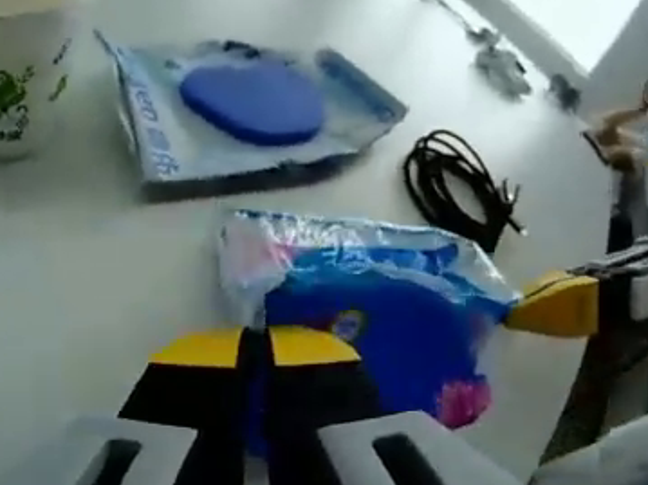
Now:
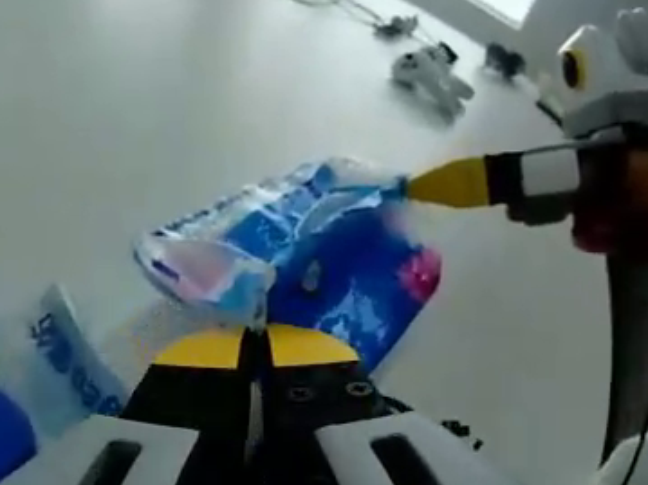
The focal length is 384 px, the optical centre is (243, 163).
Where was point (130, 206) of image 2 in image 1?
[342, 45]
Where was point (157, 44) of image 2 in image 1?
out of view
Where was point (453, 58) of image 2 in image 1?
[523, 71]
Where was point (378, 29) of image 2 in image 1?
[468, 32]
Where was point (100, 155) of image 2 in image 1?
[320, 21]
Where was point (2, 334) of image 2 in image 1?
[296, 59]
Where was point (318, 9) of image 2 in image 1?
[423, 4]
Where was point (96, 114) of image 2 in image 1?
[311, 4]
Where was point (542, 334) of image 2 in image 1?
[554, 215]
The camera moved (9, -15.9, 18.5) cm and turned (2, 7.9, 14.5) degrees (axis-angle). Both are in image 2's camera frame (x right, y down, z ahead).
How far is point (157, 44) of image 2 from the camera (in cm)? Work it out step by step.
In image 1: out of view, so can't triangulate
Estimated depth ≈ 41.9 cm
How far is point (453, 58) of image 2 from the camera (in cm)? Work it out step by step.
In image 1: (523, 71)
Lens distortion: too large to triangulate
Estimated depth ≈ 81.3 cm
